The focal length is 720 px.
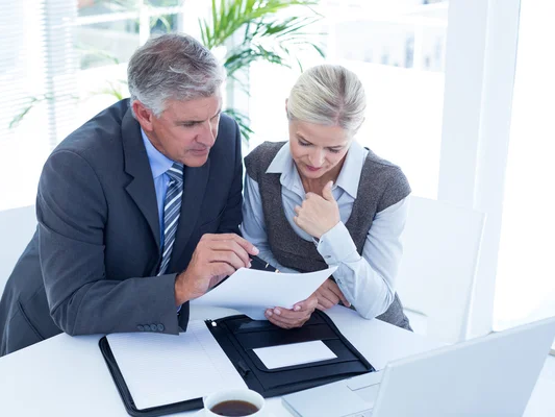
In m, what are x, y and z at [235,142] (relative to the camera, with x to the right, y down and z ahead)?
(-0.12, -0.19, 2.02)

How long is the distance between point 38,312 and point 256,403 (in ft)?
2.76

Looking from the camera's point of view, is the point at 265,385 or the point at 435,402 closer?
the point at 435,402

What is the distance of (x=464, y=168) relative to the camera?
2.99m

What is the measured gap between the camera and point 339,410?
1.34m

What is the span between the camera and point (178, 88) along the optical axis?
1662 mm

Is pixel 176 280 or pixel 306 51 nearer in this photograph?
pixel 176 280

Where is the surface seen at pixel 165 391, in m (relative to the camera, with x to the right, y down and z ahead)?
(-0.21, 0.35, 1.37)

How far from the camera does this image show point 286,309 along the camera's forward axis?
163 centimetres

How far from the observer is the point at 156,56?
1.66 metres

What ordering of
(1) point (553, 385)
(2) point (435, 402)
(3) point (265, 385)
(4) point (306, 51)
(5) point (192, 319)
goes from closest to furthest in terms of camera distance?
(2) point (435, 402)
(3) point (265, 385)
(5) point (192, 319)
(1) point (553, 385)
(4) point (306, 51)

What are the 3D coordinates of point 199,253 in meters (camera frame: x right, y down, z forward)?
(-0.17, 0.10, 1.57)

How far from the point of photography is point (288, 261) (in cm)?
203

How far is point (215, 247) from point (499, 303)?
1968 mm

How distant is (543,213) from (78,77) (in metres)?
2.01

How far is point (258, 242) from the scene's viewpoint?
2.07 m

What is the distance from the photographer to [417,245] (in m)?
2.10

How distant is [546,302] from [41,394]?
2315 mm

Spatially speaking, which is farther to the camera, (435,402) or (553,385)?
(553,385)

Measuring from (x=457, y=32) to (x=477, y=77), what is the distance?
19 centimetres

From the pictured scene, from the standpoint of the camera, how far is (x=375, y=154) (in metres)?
2.03

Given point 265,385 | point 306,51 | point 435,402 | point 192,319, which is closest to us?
point 435,402

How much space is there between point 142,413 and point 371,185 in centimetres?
91
